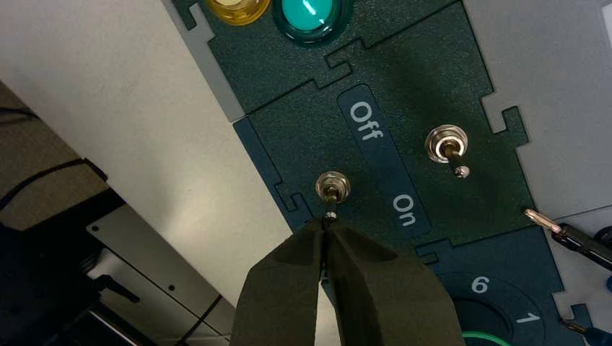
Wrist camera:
Prompt: Which is farther out, the bottom switch at (333,189) or the point at (108,147)?
Response: the point at (108,147)

Prompt: Which is farther out, the point at (164,311) or the point at (478,161)?
Response: the point at (164,311)

Prompt: How distant is the bottom switch at (333,189) from the point at (570,216)?
Response: about 4.0 inches

Prompt: Please tell me the depth of the point at (200,40) as seen from the camera.
Response: about 5.6 inches

Prompt: Report the point-to-point distance between the point at (108,147) and the point at (164,311).
Response: about 10.4 inches

Prompt: How far does the point at (600,126) lie from the point of view of this shot?
Response: about 4.5 inches

Prompt: Say how far the point at (600,126) is from the point at (225,33).
Response: about 6.1 inches

